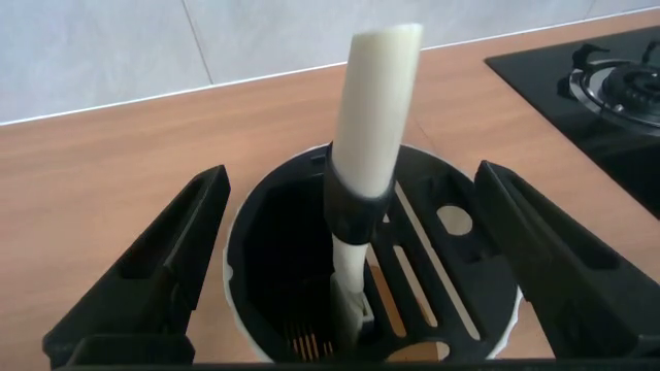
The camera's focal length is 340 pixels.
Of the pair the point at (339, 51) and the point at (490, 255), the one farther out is the point at (339, 51).
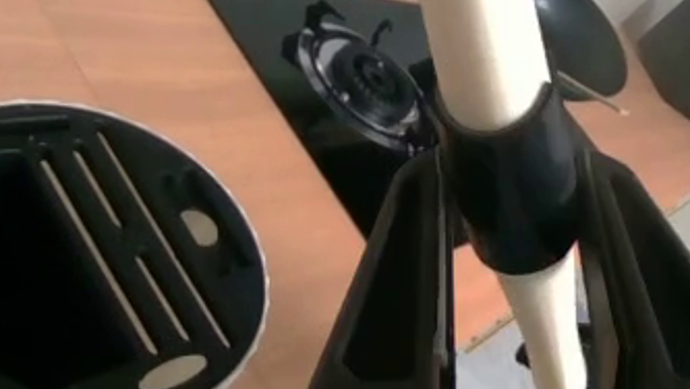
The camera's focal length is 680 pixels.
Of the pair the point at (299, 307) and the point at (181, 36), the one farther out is the point at (181, 36).
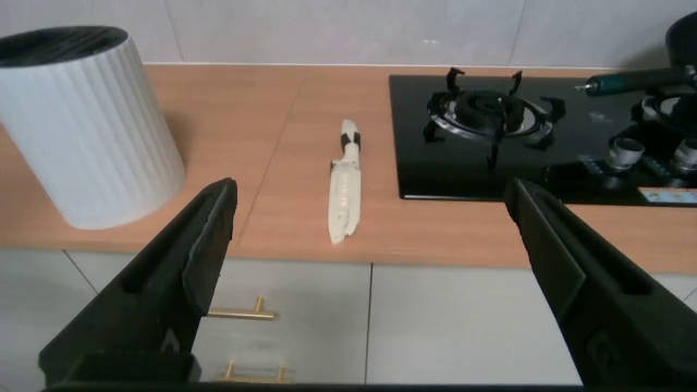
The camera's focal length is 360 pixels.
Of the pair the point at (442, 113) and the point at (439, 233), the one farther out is the point at (442, 113).
